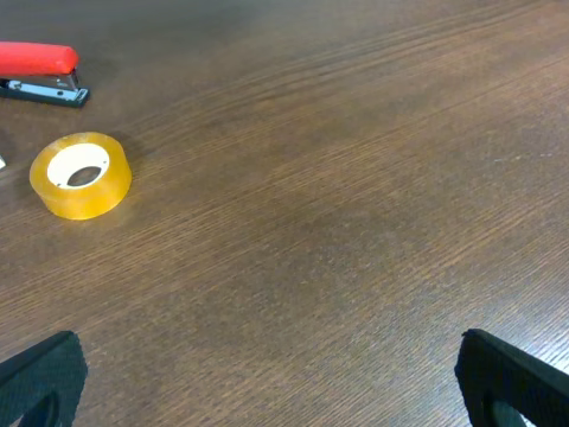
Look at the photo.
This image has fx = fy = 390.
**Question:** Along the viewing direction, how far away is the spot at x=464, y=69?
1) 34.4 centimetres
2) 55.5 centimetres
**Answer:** 1

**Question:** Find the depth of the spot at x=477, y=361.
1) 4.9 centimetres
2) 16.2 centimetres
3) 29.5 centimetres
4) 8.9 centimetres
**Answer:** 4

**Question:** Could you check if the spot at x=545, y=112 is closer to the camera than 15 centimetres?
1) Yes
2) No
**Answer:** 2

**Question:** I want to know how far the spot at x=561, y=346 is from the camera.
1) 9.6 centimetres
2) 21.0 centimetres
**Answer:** 2

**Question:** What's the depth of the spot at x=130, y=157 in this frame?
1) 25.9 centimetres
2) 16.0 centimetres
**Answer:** 1

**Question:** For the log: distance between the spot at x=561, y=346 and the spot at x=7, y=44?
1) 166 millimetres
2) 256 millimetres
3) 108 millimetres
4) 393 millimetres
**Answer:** 4

